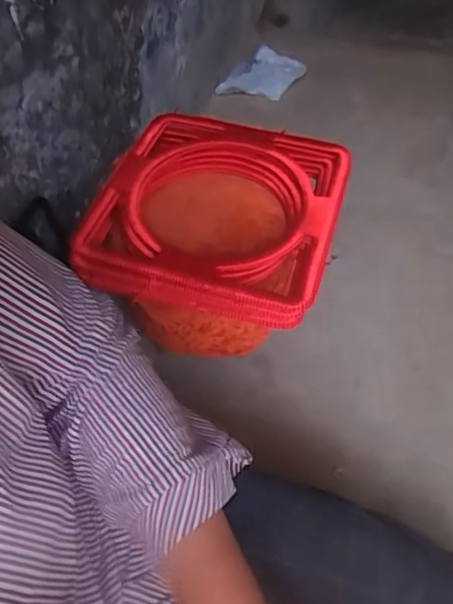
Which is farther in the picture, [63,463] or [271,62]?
[271,62]

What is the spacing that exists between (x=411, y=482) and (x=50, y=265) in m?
0.710

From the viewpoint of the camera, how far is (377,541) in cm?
39.2

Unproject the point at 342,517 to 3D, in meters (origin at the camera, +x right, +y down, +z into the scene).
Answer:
(0.090, 0.167, 0.404)

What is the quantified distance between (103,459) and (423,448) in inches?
25.16

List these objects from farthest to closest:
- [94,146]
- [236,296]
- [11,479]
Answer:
[94,146] > [236,296] > [11,479]

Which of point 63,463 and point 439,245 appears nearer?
point 63,463

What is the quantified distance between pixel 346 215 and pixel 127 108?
0.552m

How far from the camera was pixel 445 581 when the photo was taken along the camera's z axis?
0.374 meters

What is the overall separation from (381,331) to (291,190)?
1.168 feet

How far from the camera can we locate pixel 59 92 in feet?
2.530

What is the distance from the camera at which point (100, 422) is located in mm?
361

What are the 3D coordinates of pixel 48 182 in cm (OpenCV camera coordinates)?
(-27.8, -18.7, 79.0)

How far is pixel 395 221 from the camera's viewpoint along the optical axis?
115.4cm

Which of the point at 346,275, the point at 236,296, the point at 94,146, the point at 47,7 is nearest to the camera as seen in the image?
the point at 236,296

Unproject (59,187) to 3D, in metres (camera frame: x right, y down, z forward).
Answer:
(-0.274, -0.188, 0.831)

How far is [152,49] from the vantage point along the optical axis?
1056 mm

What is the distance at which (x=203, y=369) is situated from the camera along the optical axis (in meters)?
0.936

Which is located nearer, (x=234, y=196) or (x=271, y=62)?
(x=234, y=196)

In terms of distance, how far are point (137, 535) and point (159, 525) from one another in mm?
59

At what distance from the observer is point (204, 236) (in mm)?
780

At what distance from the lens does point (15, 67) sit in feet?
2.139

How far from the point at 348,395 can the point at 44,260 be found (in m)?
0.682
